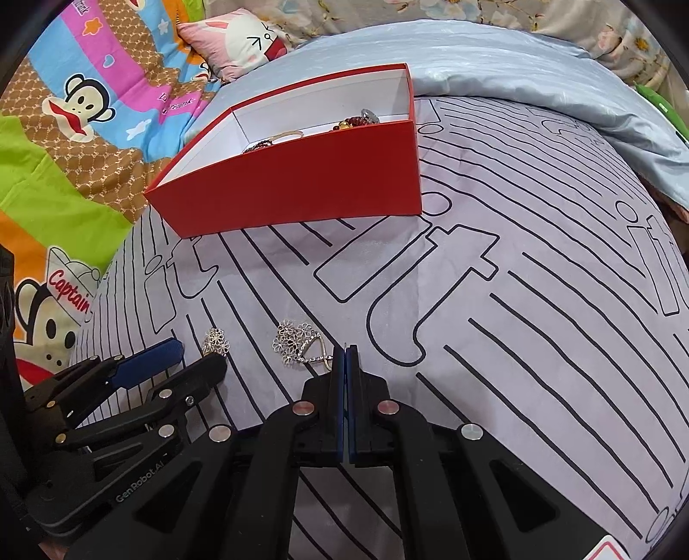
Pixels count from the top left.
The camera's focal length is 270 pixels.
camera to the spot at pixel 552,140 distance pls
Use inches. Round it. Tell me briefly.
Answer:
Maybe 7 inches.
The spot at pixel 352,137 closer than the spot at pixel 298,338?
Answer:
Yep.
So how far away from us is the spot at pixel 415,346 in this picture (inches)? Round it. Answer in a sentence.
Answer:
The depth is 5 inches.
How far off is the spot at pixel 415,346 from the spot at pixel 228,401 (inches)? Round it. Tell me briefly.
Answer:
Close to 4 inches.
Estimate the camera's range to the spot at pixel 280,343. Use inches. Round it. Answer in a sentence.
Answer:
I'd estimate 6 inches.
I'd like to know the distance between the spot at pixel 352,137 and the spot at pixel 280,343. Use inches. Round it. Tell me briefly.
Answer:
approx 5 inches
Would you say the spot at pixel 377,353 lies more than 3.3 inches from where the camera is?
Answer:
Yep.
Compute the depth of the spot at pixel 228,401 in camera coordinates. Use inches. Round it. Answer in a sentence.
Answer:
The spot at pixel 228,401 sits about 5 inches away.
